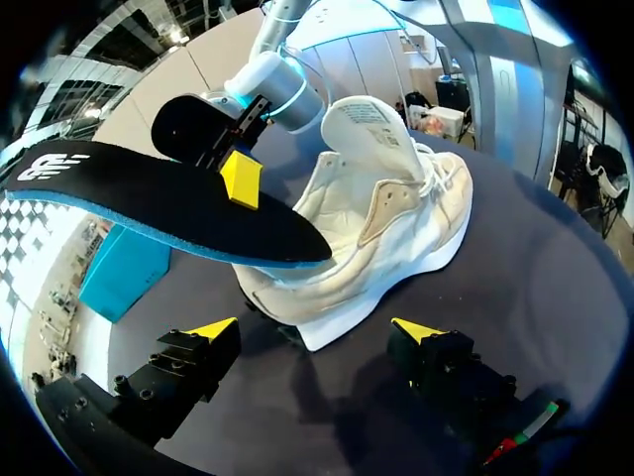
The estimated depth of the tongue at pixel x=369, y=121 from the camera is 13 centimeters.
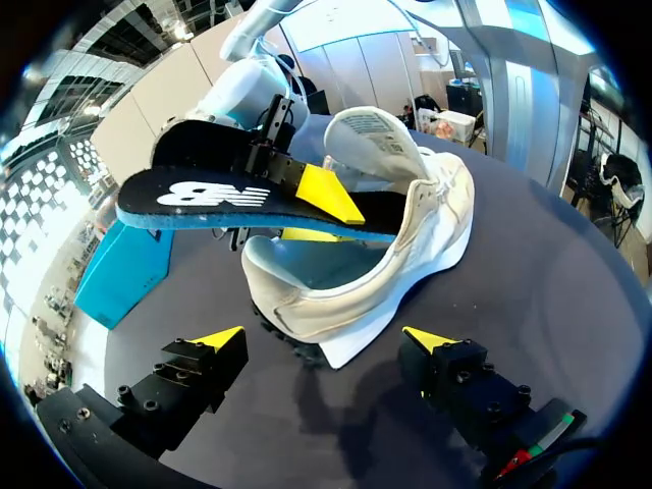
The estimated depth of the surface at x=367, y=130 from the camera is 14 centimeters.
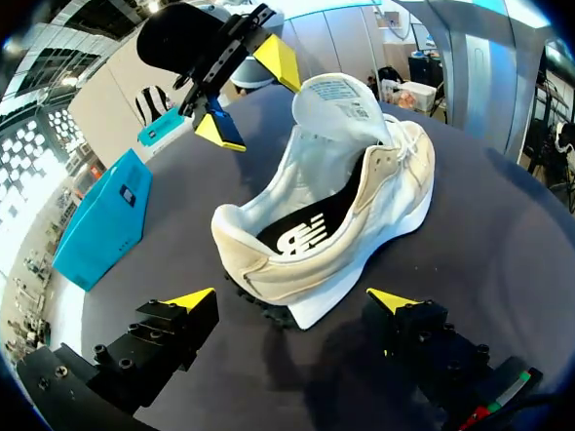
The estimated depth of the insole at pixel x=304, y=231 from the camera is 18 centimeters.
